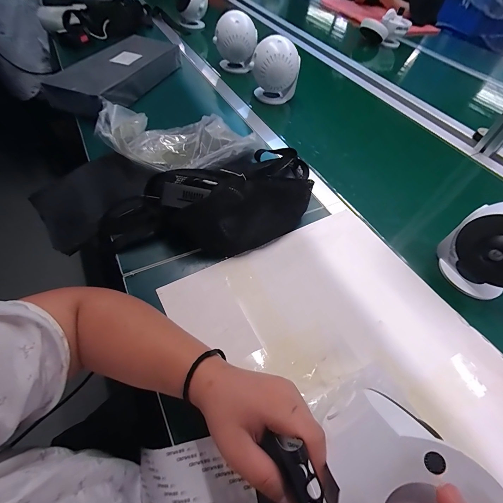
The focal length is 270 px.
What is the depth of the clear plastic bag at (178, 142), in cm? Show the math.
Edges: (95, 125), (263, 146)
Actual span ≈ 30.7 cm
Apparent span = √((263 - 95)² + (146 - 125)²) = 169 px
Depth = focal length · actual span / apparent span = 270 · 30.7 / 169 = 49.0 cm
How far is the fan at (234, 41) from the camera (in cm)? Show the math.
Edges: (235, 9), (236, 74)
Actual span ≈ 17.9 cm
Apparent span = √((236 - 235)² + (74 - 9)²) = 65 px
Depth = focal length · actual span / apparent span = 270 · 17.9 / 65 = 74.4 cm
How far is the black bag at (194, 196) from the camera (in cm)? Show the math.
Edges: (101, 234), (313, 184)
Actual span ≈ 33.7 cm
Apparent span = √((313 - 101)² + (234 - 184)²) = 218 px
Depth = focal length · actual span / apparent span = 270 · 33.7 / 218 = 41.7 cm
